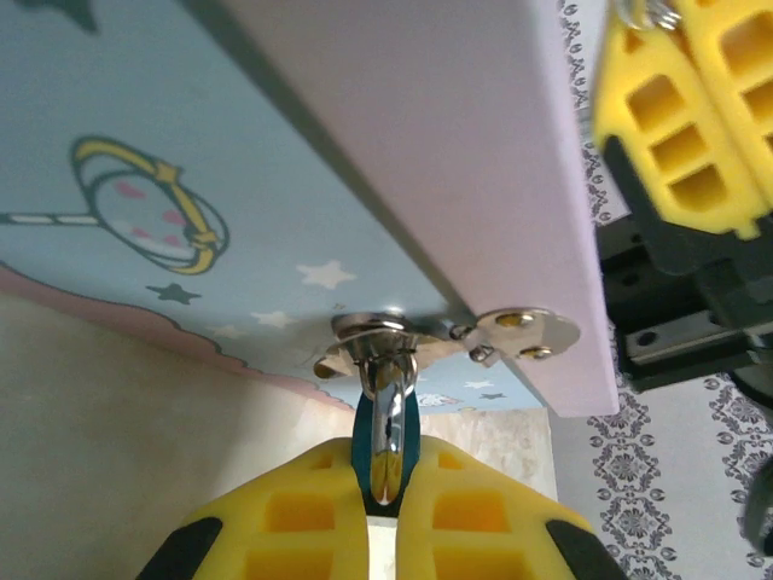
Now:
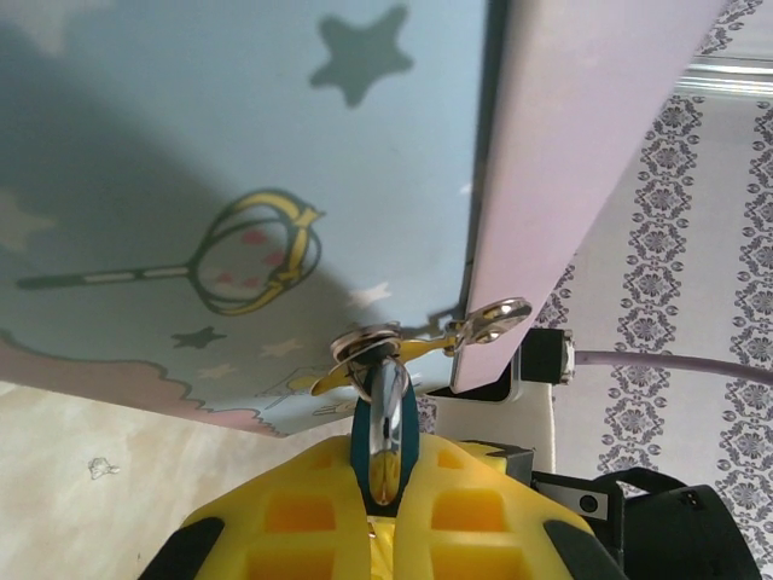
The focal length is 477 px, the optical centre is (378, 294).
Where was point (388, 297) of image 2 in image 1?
moved
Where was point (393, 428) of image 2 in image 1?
moved
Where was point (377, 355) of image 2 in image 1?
moved
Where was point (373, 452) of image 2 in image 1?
moved
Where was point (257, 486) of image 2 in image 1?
on the gripper
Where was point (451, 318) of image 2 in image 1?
moved
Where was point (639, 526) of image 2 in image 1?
out of view
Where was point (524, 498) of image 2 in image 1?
on the gripper
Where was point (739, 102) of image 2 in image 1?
out of view
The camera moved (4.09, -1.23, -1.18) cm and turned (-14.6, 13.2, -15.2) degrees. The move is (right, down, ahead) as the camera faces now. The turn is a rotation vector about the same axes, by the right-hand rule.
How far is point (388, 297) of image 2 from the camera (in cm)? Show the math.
In image 1: it moved, so can't triangulate
Estimated depth ~ 7.6 cm
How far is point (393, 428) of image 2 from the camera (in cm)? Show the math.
In image 1: it moved, so can't triangulate
Estimated depth ~ 7.6 cm
